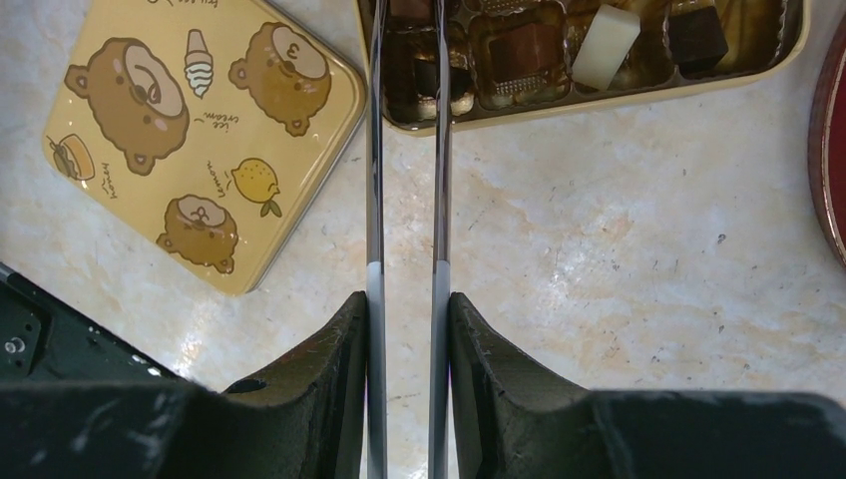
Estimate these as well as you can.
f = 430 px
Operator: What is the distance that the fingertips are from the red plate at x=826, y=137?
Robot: It measures 21.1 cm.
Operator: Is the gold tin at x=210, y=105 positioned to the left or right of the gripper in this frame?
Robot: left
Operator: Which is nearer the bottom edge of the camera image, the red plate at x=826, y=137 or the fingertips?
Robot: The fingertips are closer to the bottom edge than the red plate at x=826, y=137.
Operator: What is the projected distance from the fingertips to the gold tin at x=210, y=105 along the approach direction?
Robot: The gold tin at x=210, y=105: 16.0 cm.
